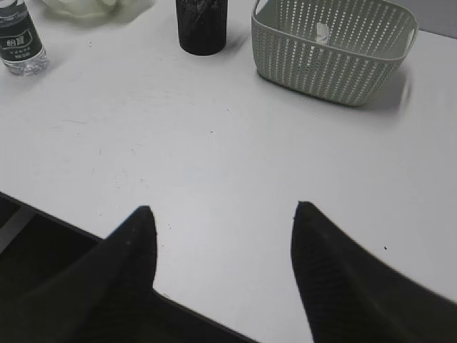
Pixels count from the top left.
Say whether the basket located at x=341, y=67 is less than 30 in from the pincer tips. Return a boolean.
true
